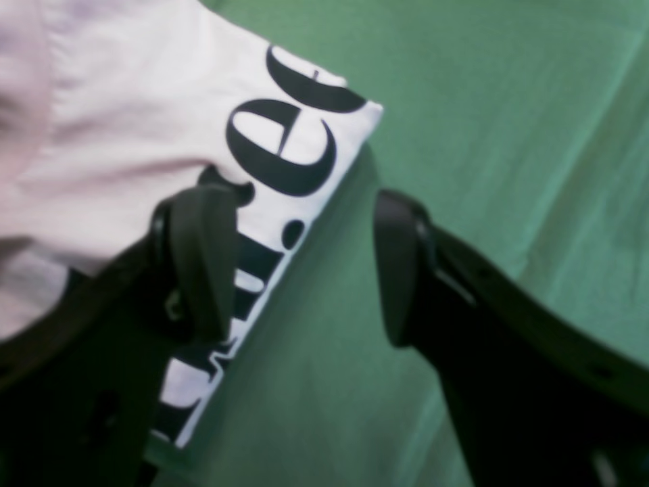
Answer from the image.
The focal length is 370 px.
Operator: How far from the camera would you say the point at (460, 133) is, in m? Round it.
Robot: 0.23 m
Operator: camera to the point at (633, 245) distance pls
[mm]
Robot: 244 mm
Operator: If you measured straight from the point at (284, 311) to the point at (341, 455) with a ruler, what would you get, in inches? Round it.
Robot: 3 in
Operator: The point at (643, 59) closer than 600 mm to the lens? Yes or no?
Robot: yes
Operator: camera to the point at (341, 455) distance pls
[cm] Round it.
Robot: 21 cm
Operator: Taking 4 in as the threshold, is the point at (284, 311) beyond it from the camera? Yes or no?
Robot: yes
